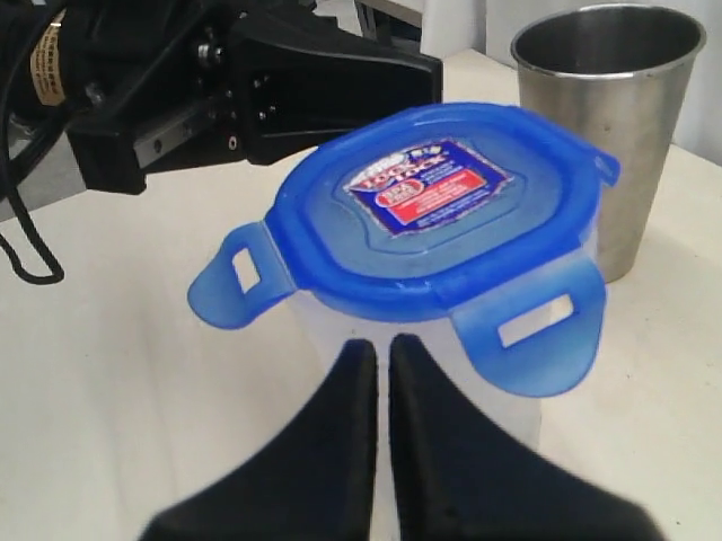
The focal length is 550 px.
Is the distance from the camera to the spot at pixel (x=32, y=446) smaller than the distance from the camera to the spot at pixel (x=587, y=466)? Yes or no?
=> No.
Who's farther from the camera here, the spot at pixel (x=238, y=486) or the spot at pixel (x=107, y=250)?
=> The spot at pixel (x=107, y=250).
Work out how far the spot at pixel (x=587, y=393) is from the camera's viewpoint. [cm]
=> 27.9 cm.
The spot at pixel (x=555, y=486) and the spot at pixel (x=683, y=248): which one is nearer to the camera?
=> The spot at pixel (x=555, y=486).
distance the spot at pixel (x=587, y=393) and the spot at pixel (x=238, y=486)
[cm]
=> 25.5 cm.
Find the real distance, not the image one, between the spot at pixel (x=683, y=248) and the spot at pixel (x=587, y=466). [cm]
=> 16.4 cm.
